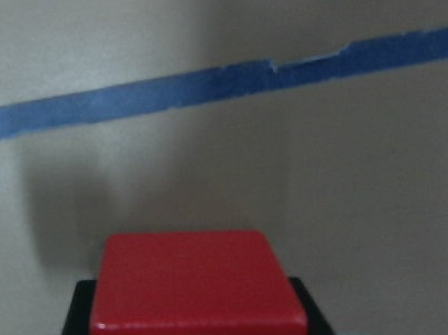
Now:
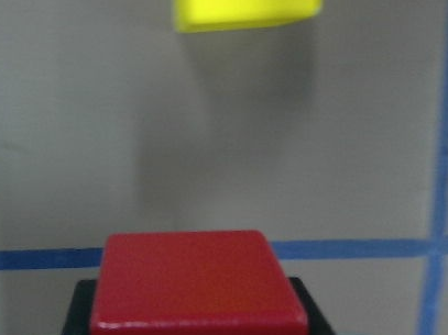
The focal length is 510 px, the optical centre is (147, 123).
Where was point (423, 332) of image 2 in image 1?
out of view
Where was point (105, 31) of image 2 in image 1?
out of view
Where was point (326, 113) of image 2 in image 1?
out of view
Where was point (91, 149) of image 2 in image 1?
out of view
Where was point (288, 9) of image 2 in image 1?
out of view
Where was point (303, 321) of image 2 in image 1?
on the gripper
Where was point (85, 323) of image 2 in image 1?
on the gripper
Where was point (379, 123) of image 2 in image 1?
out of view
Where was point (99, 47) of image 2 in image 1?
out of view
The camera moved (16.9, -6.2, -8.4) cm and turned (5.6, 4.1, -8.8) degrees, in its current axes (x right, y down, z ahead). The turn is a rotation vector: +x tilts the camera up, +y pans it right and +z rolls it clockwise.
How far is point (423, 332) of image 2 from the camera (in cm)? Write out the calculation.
In image 1: out of view, so can't triangulate
Depth ≈ 25.5 cm
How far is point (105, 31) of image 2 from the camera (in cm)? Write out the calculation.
In image 1: out of view, so can't triangulate
Depth ≈ 23.3 cm
